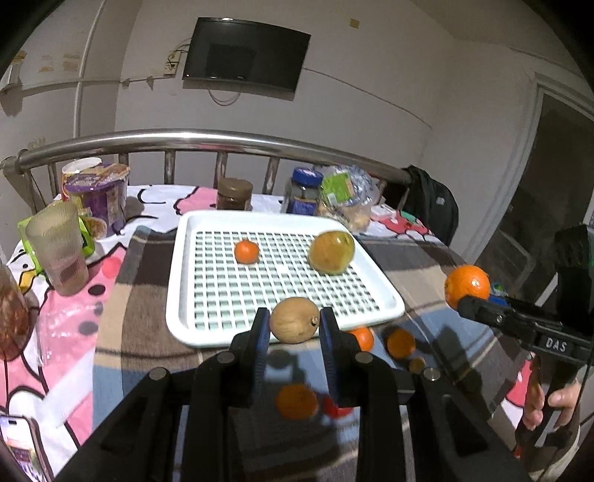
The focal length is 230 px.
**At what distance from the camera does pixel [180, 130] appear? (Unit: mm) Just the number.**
463

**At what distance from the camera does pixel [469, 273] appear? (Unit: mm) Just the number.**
148

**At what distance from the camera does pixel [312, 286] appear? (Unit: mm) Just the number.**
333

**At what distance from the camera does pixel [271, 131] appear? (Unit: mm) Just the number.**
1465

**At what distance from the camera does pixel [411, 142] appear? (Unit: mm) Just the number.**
1774

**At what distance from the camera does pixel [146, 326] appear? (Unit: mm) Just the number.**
211

